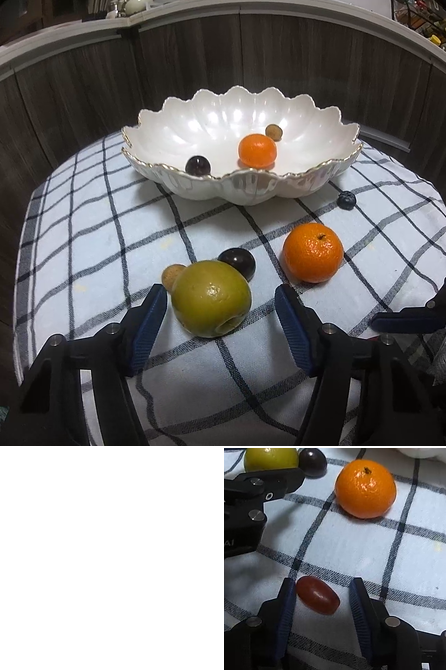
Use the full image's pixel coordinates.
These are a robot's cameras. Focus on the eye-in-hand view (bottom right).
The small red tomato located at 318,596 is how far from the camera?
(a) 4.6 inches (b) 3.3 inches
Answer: a
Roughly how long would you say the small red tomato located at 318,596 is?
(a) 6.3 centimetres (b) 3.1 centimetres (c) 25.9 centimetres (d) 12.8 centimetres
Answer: b
